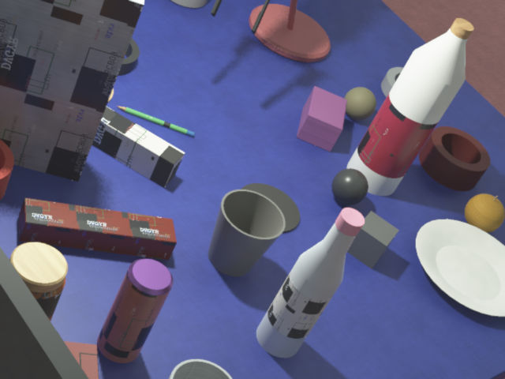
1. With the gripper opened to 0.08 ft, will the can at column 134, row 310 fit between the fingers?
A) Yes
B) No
B
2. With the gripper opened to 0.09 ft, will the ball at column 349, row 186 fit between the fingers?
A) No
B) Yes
A
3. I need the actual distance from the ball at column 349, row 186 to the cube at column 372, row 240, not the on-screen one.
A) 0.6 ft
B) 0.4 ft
B
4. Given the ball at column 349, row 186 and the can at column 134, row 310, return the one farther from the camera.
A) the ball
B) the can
A
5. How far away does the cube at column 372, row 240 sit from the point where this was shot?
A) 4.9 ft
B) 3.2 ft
A
